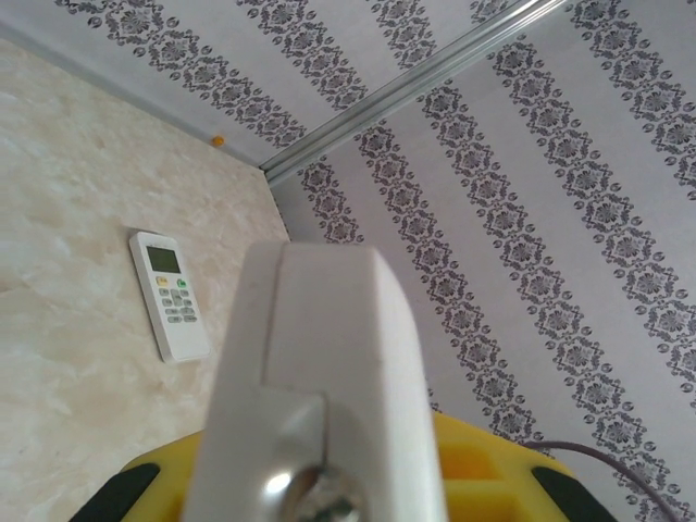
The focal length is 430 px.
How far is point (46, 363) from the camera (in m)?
0.29
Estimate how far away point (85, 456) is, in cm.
28.5
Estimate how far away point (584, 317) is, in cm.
65.2
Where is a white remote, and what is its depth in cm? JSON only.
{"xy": [165, 282], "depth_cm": 41.0}
